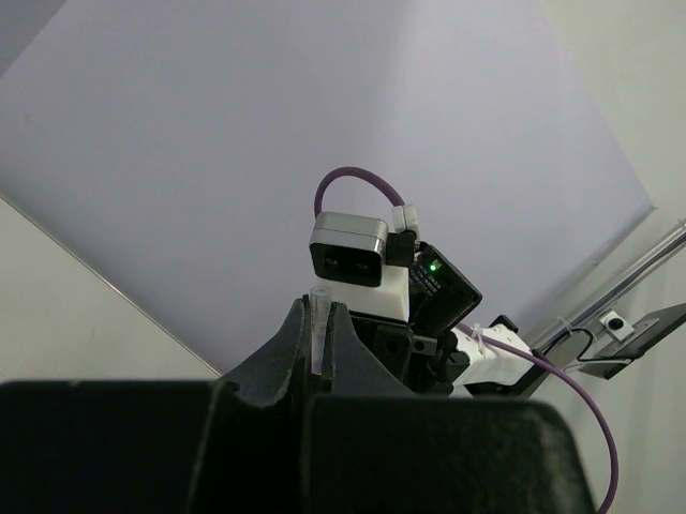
**What distance separates point [60, 106] from the camera? Use cm.**
67.8 cm

**Could you tell me how far apart point [199, 64] and point [654, 210] really are? Use cm.**
92.6 cm

**Estimate depth: point [122, 72]. Use cm.**
67.4 cm

**How far is point [394, 211] from me, looking through this camera? Use cm.**
25.5 cm

**How far away from the viewer does point [222, 280] sit? Use cm.**
79.1 cm

**whats closer to the camera point [571, 350] or point [199, 64]**
Point [199, 64]

**At what distance from the camera does point [654, 210] appear? Use cm.**
86.1 cm

